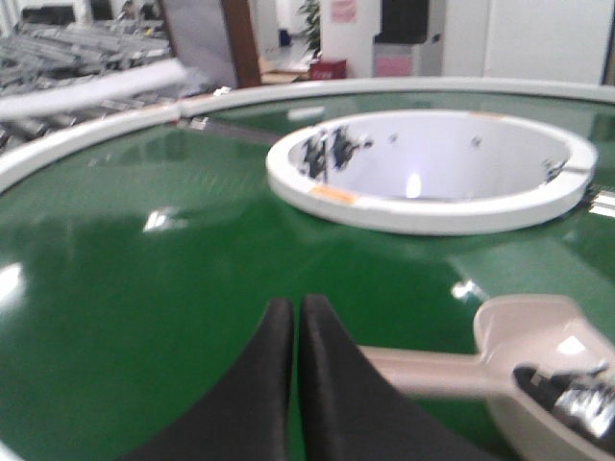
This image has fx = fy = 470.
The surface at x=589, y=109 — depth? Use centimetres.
Approx. 130.3 centimetres.
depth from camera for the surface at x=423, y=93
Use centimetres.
Approx. 161.9 centimetres.
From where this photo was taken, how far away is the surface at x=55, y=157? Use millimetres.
Approx. 1058 millimetres.
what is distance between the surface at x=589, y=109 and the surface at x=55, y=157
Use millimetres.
Approx. 1368 millimetres.
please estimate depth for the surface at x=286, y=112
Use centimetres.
Approx. 144.7 centimetres.
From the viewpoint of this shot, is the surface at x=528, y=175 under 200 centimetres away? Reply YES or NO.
YES.
